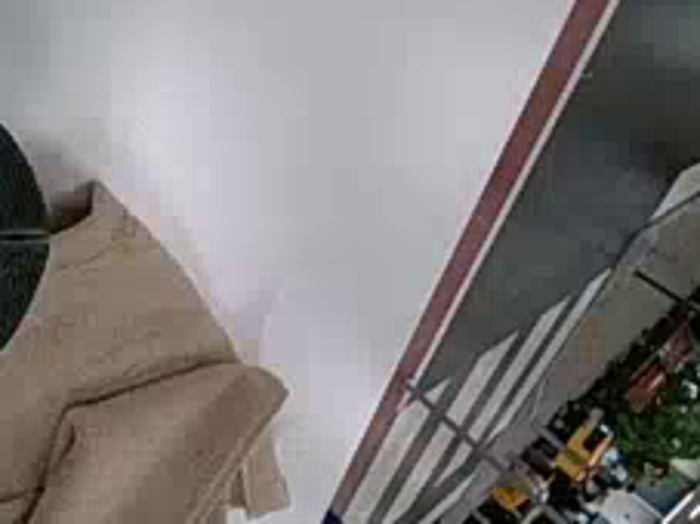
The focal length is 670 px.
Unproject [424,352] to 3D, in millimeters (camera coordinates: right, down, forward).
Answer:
(386, 487, 3692)

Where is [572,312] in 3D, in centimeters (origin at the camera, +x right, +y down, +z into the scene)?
(200.4, 45.9, 639.5)

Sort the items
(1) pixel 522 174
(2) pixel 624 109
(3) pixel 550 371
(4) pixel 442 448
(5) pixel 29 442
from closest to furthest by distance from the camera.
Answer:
1. (5) pixel 29 442
2. (1) pixel 522 174
3. (2) pixel 624 109
4. (4) pixel 442 448
5. (3) pixel 550 371

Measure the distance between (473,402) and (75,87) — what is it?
17.921 feet

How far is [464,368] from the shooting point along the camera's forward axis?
15.100 ft

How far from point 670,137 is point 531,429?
4.98 metres

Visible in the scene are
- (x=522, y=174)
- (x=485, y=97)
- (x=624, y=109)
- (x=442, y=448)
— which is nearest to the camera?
(x=485, y=97)

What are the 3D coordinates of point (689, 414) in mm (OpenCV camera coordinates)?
(5189, 2348, 11029)

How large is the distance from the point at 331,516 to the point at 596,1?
2154 mm

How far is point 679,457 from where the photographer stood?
10.50 metres

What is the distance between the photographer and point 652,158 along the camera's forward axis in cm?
503.5

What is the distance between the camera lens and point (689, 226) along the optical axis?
809.9cm

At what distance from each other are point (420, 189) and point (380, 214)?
4.0 centimetres

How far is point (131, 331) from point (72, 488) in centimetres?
8.6

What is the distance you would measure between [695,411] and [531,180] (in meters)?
9.38

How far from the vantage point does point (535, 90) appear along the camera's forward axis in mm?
2743

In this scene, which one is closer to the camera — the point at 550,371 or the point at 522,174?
the point at 522,174

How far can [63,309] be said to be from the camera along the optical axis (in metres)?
0.29

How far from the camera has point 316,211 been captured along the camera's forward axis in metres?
0.42

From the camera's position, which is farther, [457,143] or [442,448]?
[442,448]

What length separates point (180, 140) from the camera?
0.31 metres

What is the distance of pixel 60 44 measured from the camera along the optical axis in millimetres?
237
